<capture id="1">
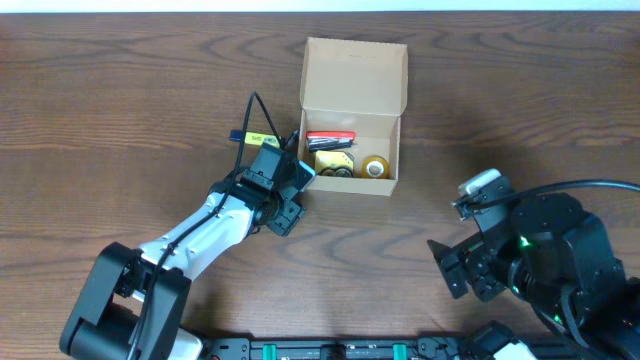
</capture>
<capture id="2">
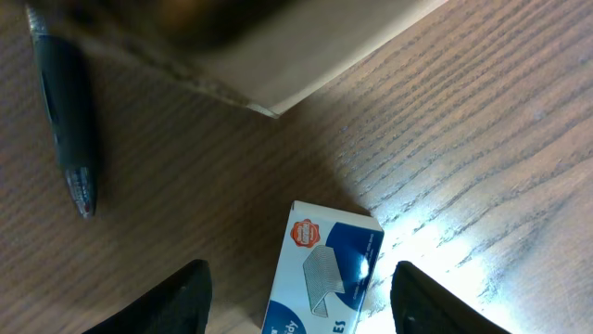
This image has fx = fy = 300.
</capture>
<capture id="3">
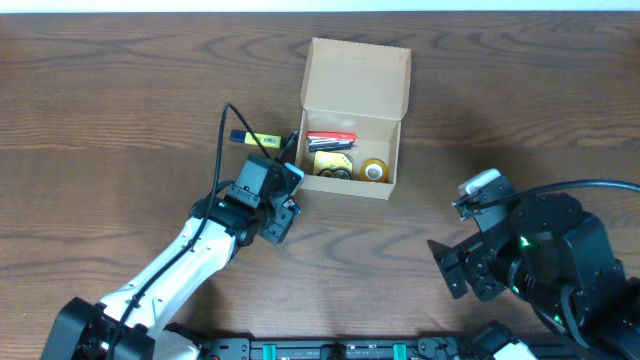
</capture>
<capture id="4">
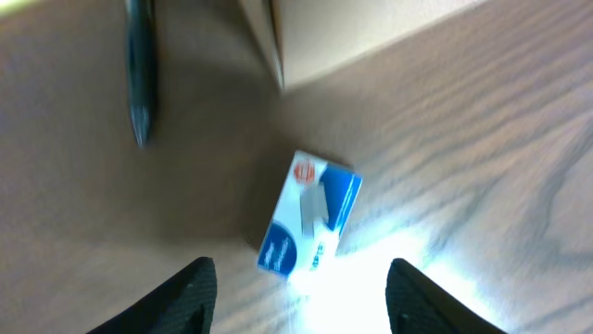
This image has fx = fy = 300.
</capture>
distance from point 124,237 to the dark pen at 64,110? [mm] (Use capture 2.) 46 millimetres
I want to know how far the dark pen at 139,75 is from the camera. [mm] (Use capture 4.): 130 millimetres
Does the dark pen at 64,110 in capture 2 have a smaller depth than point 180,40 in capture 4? yes
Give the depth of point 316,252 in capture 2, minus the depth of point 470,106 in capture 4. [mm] -49 millimetres
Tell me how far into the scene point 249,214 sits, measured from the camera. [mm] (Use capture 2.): 106 millimetres
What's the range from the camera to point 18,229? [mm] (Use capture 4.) 137 millimetres
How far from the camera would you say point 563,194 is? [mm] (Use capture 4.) 144 millimetres
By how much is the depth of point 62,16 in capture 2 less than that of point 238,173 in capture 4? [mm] 44 millimetres
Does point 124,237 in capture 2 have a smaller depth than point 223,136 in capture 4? yes
